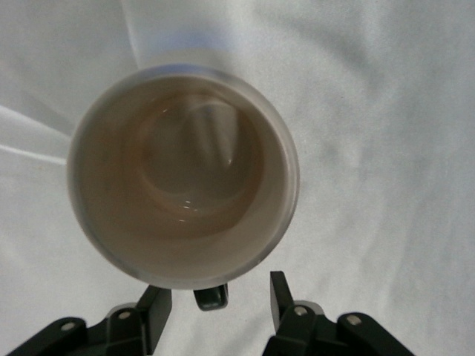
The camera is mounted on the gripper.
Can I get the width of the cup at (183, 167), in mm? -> 100 mm
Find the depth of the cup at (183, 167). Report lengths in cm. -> 19.4 cm
